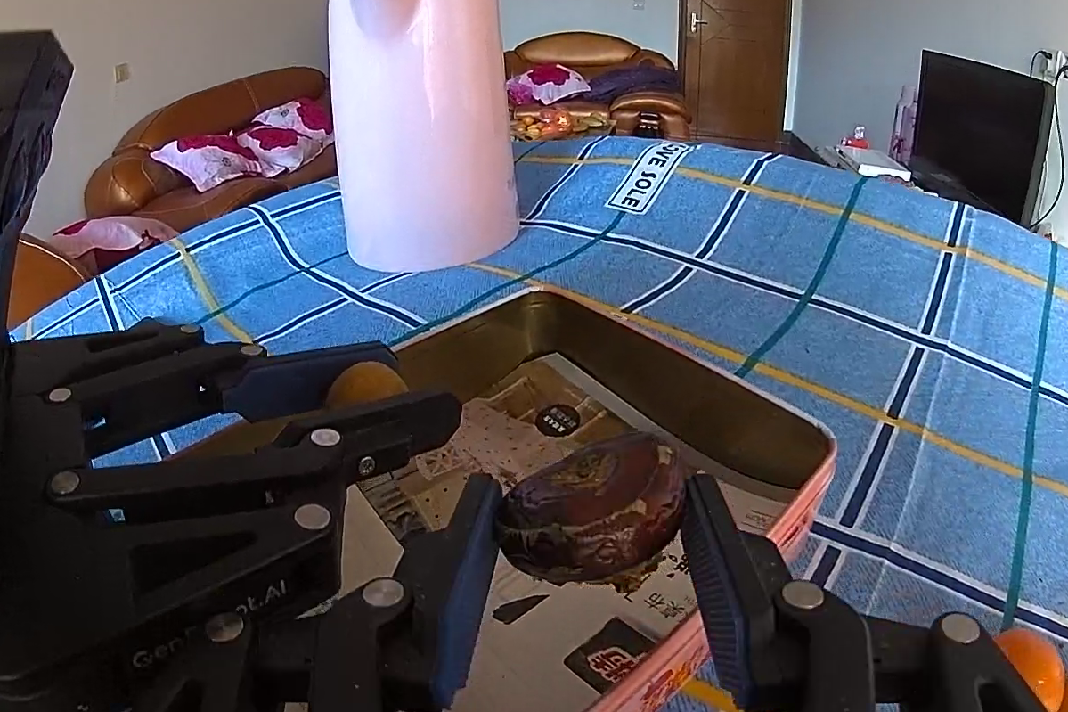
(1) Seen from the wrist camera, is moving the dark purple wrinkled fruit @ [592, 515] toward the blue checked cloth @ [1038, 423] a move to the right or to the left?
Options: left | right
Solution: right
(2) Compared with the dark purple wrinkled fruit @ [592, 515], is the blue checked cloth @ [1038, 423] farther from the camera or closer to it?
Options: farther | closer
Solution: farther
